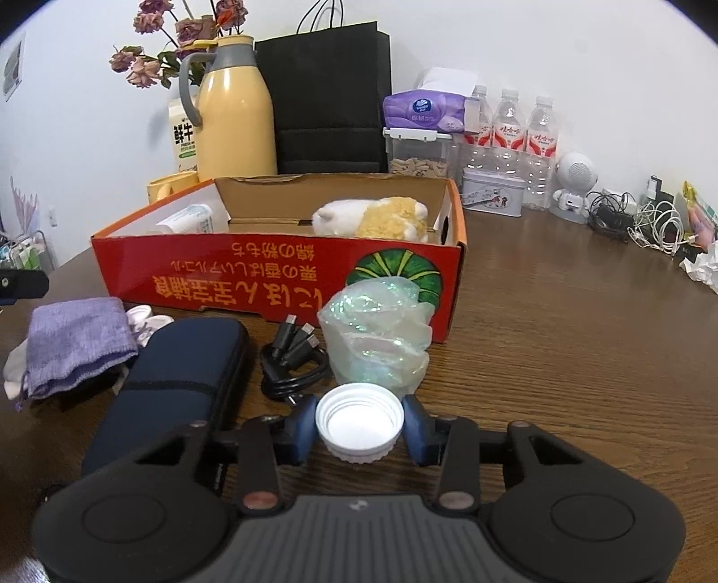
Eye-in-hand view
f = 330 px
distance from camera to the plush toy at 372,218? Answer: That's 11.1 inches.
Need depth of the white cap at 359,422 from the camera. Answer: It's roughly 4.6 inches from the lens.
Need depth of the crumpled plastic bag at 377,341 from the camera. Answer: It's roughly 6.1 inches from the lens.
